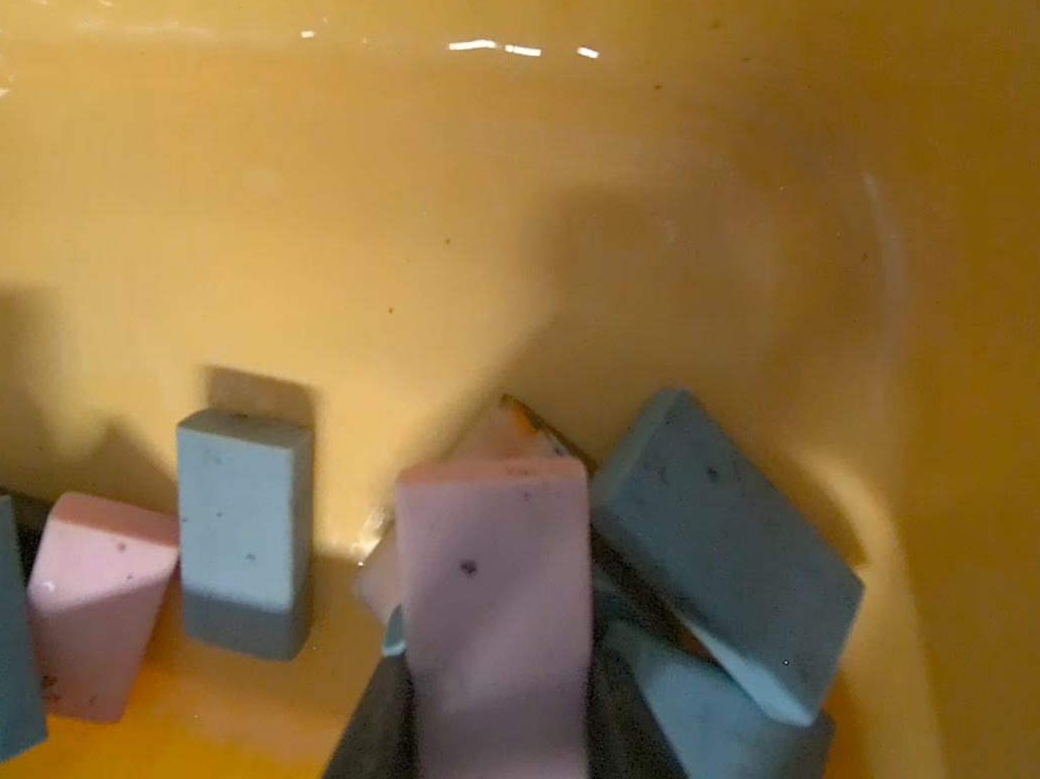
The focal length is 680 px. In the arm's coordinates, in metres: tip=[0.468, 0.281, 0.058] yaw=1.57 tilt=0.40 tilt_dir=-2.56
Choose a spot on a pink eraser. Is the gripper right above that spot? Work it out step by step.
Pink eraser: at (498, 558)
Going straight down, the gripper lands at: (486, 680)
Gap right in the image ≈ 0.003 m
Gap up in the image ≈ 0.021 m
Image right, in the arm's axes = (cos(yaw), sin(yaw)) = (cos(1.57), sin(1.57)) = (0.001, 1.000)
Image up, in the arm's axes = (-sin(yaw), cos(yaw)) = (-1.000, 0.001)
Move = gap right × image right + gap up × image up = 0.003 × (0.001, 1.000) + 0.021 × (-1.000, 0.001) = (-0.021, 0.003) m
New position = tip + move = (0.468, 0.281) + (-0.021, 0.003) = (0.447, 0.284) m
Distance to move = √((-0.021)² + 0.003²) = 0.021 m
Lined up (within 0.02 m)? 0.021 ≥ 0.02, so no
